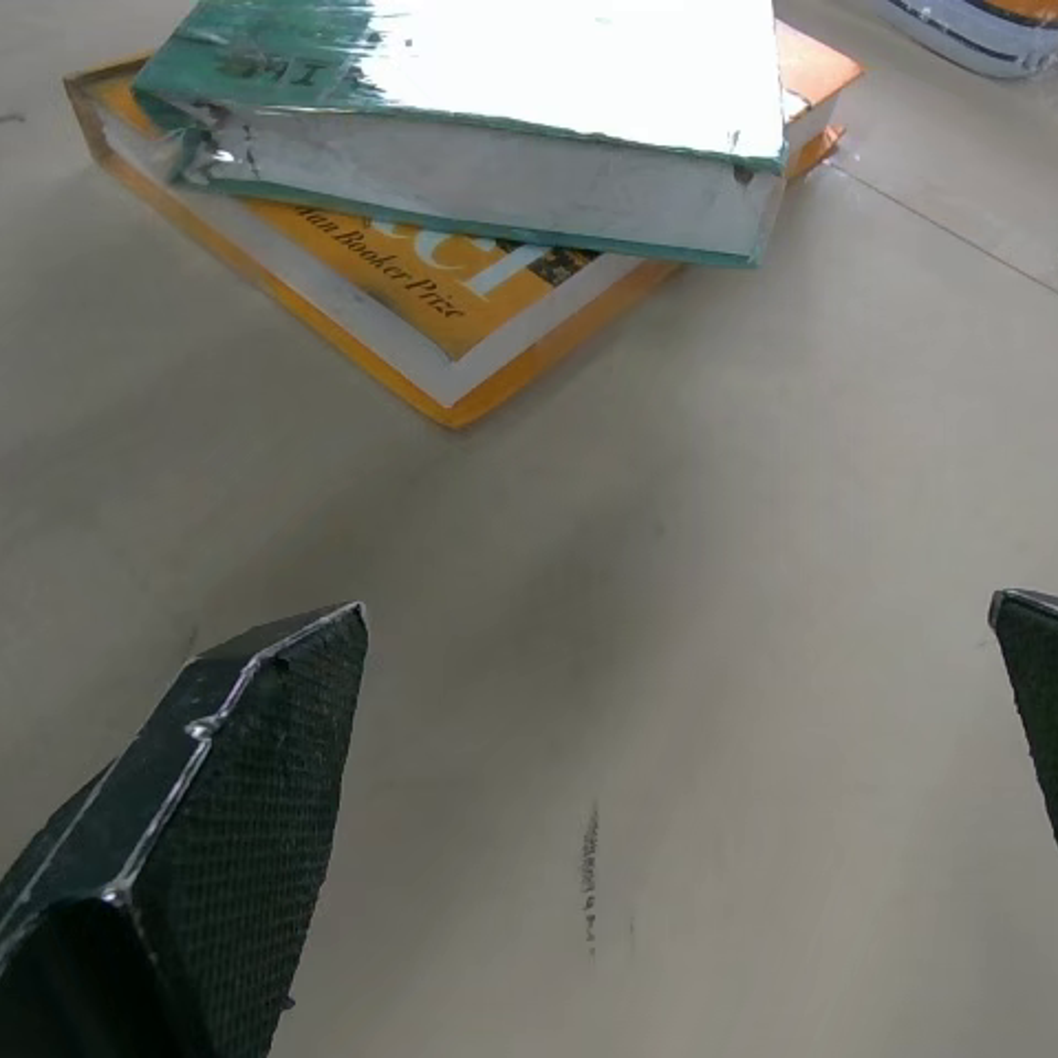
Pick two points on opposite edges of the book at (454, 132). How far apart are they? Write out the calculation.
Actual span: about 15.0 cm
Opposite edges: (181, 132), (781, 132)
Span in pixels = 781 - 181 = 600 px
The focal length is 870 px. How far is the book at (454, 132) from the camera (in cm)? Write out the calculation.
Depth = focal length * actual span / span in pixels = 870 * 15.0 / 600 = 21.8 cm
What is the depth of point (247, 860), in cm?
6.9
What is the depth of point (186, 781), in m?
0.062
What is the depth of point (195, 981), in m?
0.060
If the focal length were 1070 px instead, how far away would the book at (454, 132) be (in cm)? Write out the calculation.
Depth = focal length * actual span / span in pixels = 1070 * 15.0 / 600 = 26.8 cm
